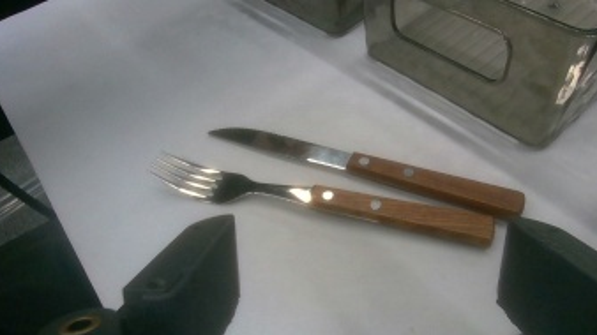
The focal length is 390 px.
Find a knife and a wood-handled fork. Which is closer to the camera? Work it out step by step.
Knife: at (497, 200), depth ≈ 19.8 cm
Wood-handled fork: at (212, 186), depth ≈ 24.2 cm
Compare the depths: 19.8 < 24.2
Closer: knife
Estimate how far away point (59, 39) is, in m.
0.369
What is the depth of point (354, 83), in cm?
27.8
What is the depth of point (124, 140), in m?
0.279
